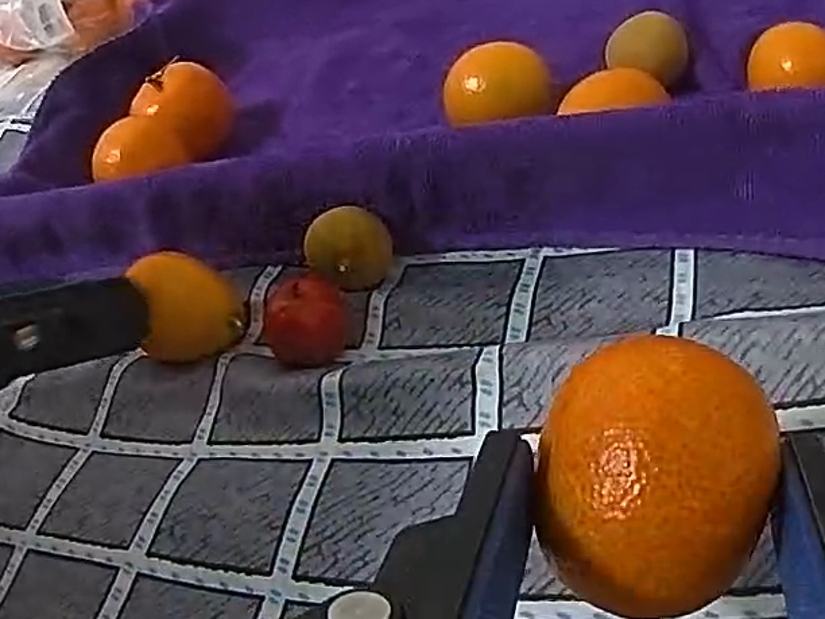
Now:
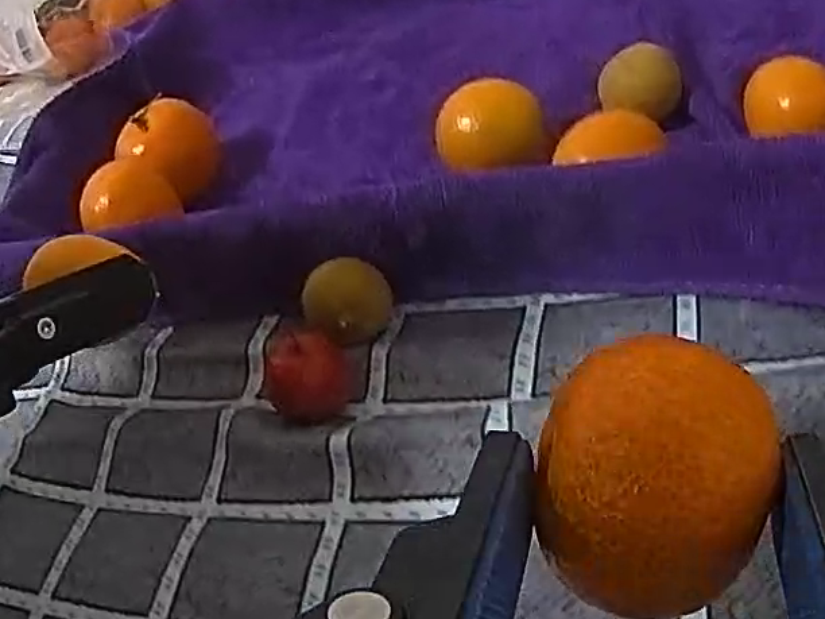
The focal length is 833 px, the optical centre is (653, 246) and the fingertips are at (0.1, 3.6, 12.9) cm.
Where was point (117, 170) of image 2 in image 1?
[131, 127]
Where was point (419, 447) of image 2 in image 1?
[410, 387]
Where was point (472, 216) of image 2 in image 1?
[475, 168]
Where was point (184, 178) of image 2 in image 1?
[196, 137]
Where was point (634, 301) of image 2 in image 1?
[632, 254]
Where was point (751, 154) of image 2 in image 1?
[752, 106]
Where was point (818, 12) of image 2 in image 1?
out of view
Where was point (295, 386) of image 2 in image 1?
[293, 331]
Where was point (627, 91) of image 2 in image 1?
[634, 54]
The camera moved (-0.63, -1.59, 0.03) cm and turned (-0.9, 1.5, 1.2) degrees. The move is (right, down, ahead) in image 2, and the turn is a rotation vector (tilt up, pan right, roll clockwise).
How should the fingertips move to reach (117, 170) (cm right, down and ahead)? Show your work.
Same point in image 1: (131, 127)
Lens distortion: too large to triangulate
Depth by eye ≈ 24.4 cm
Right of the camera ≈ -18.5 cm
Down from the camera ≈ -2.6 cm
From the fingertips = (right, down, depth) - fingertips = (-18.5, -2.6, 24.4) - (0.1, 3.6, 12.9) = (-18.6, -6.2, 11.5) cm
Would closing now pinch that exact spot? no
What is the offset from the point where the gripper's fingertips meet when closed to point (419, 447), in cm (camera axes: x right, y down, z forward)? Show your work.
Same point in image 1: (410, 387)
Lens distortion: small
Without the rotation = (410, 387) rotated by (0.9, -1.5, -1.2) degrees = (390, 380)
Shift in y = 380 - 447 = -67 px
Pixels from centre = 380 - 246 = 134 px
Depth = (focal length · move down - pixels from centre · move ahead) / shift = (833 · (-1.59) - 134 · 0.03) / (-67) = (-1324.47 - 4.02) / (-67) = -1328.49 / (-67) = 19.8 cm
Right of the camera ≈ -5.8 cm
Down from the camera ≈ 5.0 cm
From the fingertips = (right, down, depth) - fingertips = (-5.8, 5.0, 19.8) - (0.1, 3.6, 12.9) = (-5.9, 1.4, 6.9) cm
Would closing now pinch that exact spot? no
